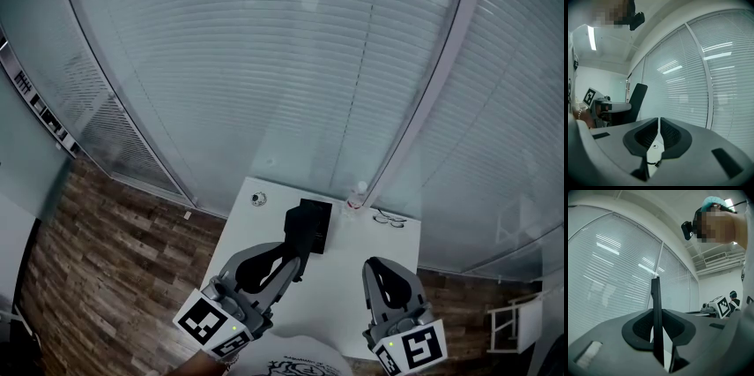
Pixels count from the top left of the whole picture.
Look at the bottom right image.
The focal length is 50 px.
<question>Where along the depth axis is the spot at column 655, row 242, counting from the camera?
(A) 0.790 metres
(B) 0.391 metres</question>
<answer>A</answer>
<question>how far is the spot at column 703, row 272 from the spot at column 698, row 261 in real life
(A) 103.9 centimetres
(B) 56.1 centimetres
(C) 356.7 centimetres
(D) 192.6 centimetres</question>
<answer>B</answer>
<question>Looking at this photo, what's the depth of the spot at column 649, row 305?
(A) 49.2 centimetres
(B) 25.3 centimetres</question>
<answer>A</answer>
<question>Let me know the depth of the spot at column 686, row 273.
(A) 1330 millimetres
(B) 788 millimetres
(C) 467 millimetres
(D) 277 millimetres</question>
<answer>A</answer>
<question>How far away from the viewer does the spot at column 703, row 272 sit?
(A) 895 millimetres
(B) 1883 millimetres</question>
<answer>B</answer>
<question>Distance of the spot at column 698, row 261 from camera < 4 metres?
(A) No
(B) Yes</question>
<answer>B</answer>
